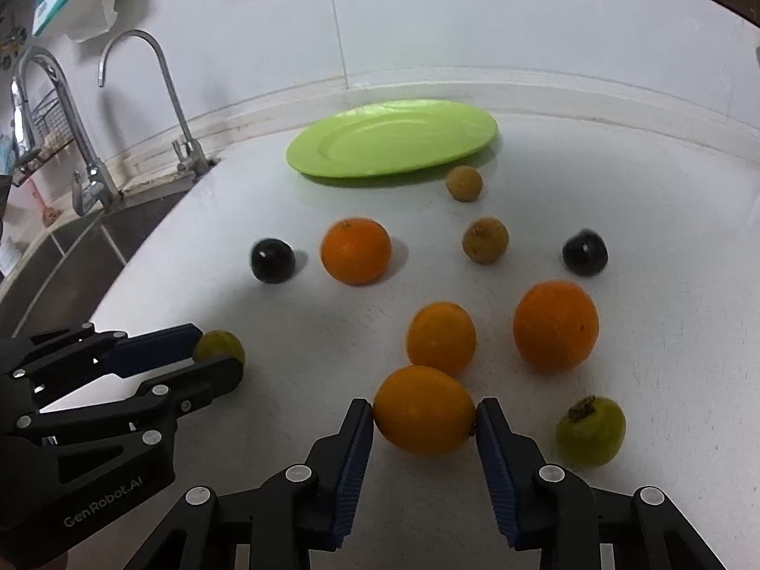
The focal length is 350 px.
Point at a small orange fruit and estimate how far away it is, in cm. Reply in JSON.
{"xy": [423, 411], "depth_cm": 10.7}
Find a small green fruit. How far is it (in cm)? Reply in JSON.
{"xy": [592, 429], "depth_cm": 11.4}
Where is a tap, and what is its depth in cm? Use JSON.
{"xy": [191, 159], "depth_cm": 36.8}
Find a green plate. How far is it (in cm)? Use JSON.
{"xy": [398, 136], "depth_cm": 33.8}
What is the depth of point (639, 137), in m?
0.35
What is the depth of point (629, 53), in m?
0.30
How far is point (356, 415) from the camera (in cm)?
10.1
